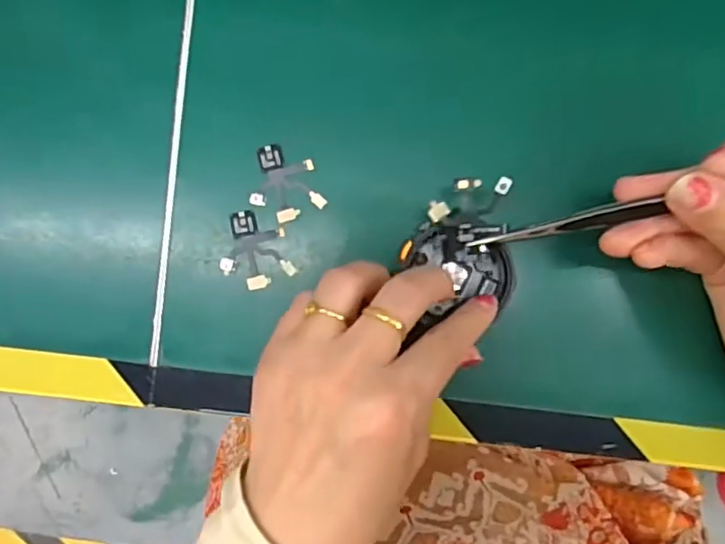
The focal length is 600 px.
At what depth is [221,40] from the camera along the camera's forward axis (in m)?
0.268

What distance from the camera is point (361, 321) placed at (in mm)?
226

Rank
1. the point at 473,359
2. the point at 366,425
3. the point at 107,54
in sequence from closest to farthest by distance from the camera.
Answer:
the point at 366,425 → the point at 473,359 → the point at 107,54

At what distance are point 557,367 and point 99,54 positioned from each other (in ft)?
1.612

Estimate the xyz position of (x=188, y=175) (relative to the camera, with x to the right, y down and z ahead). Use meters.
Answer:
(-0.080, -0.044, 0.270)

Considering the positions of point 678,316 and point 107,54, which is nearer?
point 678,316

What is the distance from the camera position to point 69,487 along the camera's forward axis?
1037 millimetres

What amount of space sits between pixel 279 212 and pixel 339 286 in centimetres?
5.9

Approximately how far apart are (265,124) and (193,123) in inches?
1.30

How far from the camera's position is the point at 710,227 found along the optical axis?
0.221 metres

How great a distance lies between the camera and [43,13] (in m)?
0.487

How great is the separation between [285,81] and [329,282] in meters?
0.101

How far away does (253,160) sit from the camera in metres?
0.270

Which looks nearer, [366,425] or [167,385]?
[366,425]

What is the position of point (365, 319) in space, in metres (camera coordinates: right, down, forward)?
(0.000, 0.018, 0.226)

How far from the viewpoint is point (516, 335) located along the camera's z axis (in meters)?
0.283

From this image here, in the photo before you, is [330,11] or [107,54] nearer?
[330,11]

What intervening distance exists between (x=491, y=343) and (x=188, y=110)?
175mm

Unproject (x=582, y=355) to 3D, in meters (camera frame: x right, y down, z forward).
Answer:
(0.099, 0.038, 0.281)

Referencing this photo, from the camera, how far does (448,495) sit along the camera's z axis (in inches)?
15.14

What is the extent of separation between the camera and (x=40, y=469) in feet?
3.445

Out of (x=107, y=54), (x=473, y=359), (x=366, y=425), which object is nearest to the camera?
(x=366, y=425)

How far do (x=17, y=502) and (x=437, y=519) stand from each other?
992 mm
